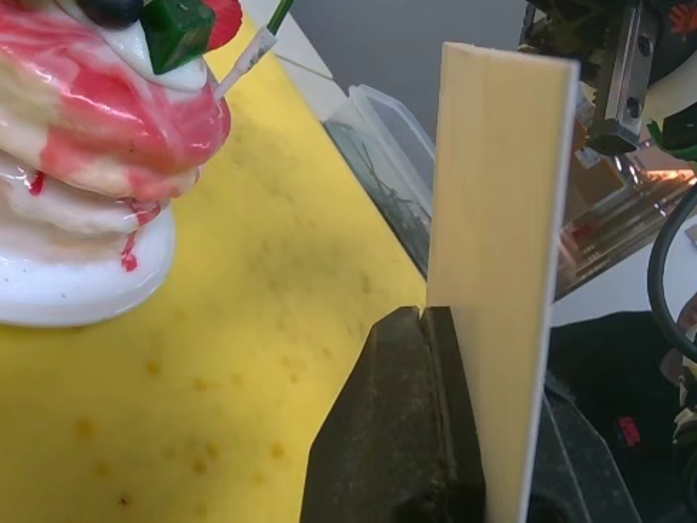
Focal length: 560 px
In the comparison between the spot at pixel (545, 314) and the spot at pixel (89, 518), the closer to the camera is the spot at pixel (545, 314).
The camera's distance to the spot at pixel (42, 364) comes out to 159 mm.
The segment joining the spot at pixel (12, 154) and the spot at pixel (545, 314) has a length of 135 mm.
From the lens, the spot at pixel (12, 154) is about 139 mm away.
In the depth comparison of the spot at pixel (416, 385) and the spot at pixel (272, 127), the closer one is the spot at pixel (416, 385).
